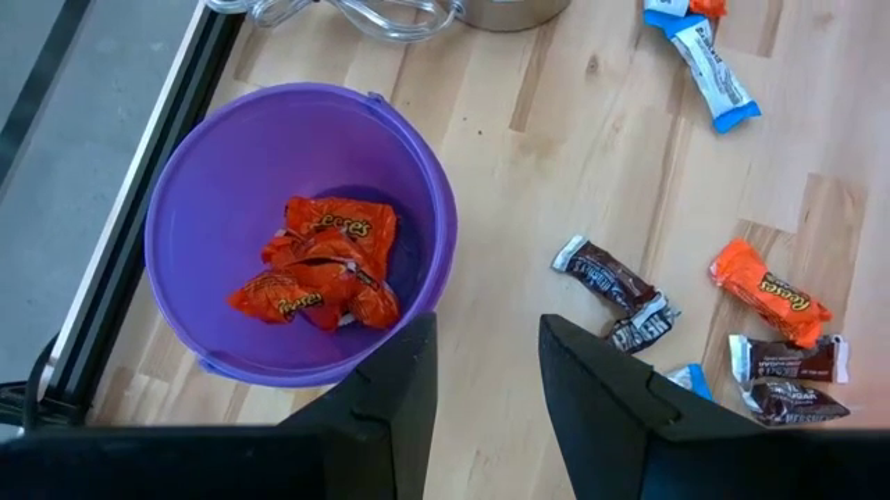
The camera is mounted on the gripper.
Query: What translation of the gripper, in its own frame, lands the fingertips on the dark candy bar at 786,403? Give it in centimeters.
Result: Right: 20.6 centimeters, down: 13.3 centimeters, forward: 14.1 centimeters
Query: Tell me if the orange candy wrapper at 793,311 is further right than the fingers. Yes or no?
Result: Yes
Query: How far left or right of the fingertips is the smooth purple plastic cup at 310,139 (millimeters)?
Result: Left: 93 millimeters
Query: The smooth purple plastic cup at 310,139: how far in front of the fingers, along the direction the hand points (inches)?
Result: 6.9 inches
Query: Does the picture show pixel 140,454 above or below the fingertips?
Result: Below
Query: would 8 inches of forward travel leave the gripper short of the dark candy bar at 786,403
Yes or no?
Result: No
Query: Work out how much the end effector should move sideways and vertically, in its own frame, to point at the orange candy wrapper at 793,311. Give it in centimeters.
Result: Right: 21.4 centimeters, down: 8.0 centimeters
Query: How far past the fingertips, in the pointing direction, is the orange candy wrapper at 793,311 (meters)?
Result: 0.165 meters
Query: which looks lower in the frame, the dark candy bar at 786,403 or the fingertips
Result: The dark candy bar at 786,403
